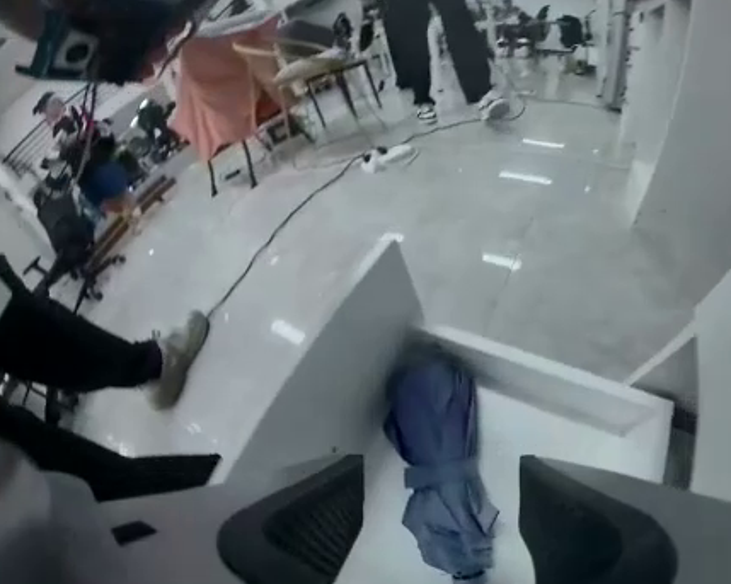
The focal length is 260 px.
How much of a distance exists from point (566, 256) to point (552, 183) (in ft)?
1.256

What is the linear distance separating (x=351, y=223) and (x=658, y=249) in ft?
3.026

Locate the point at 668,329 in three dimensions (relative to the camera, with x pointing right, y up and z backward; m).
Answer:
(0.605, -0.049, -0.288)

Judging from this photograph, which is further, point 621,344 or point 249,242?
point 249,242

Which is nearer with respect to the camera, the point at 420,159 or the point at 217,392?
the point at 217,392

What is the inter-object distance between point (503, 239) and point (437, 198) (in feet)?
0.976

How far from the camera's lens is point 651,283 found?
0.363m

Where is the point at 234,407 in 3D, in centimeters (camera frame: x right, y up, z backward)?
(-32.4, -25.9, -56.9)

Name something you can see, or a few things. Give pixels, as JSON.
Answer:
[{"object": "open drawer", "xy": [573, 390]}, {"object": "umbrella", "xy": [443, 465]}]

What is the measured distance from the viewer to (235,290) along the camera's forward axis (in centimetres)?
86.6

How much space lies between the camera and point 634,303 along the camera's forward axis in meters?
0.358

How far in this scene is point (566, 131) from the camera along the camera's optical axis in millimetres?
950

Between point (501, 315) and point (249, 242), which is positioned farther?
point (249, 242)

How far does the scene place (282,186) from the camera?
1.341 m

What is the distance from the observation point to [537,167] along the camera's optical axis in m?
0.787

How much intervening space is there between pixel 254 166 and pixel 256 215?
94.6 cm

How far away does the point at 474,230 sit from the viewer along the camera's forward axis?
0.661m

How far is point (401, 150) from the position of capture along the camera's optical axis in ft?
3.610
